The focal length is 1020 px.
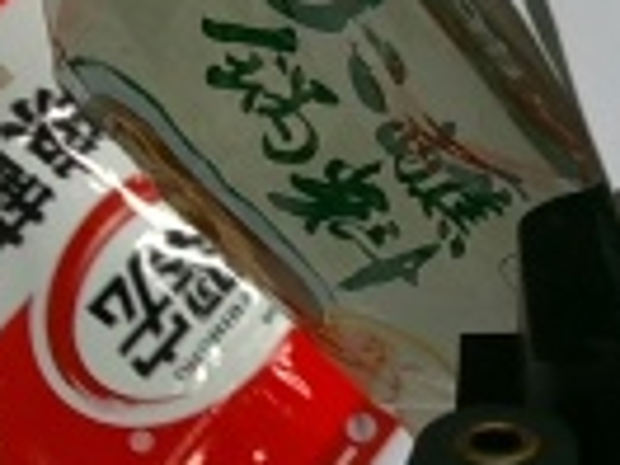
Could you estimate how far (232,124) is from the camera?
0.140m

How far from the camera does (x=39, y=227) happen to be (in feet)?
0.969

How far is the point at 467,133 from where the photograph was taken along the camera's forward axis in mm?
113

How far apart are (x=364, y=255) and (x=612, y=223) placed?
0.057 metres

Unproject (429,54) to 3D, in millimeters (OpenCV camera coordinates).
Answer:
(13, -19, 107)

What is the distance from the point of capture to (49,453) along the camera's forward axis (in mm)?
288

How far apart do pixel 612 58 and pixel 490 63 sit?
0.845ft

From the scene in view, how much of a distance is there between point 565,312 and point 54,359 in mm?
224

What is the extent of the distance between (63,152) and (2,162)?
15 millimetres

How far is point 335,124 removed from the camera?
127mm

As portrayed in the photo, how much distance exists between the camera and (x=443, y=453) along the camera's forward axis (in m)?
0.070

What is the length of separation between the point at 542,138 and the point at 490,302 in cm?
3.9

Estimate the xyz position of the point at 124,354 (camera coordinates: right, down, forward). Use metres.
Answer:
(-0.048, 0.033, 0.295)

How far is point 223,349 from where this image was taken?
29.9 centimetres

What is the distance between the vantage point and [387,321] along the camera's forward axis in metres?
0.163

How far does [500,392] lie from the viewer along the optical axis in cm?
8.9

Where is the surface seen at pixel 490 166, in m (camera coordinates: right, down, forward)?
(0.021, -0.008, 0.115)
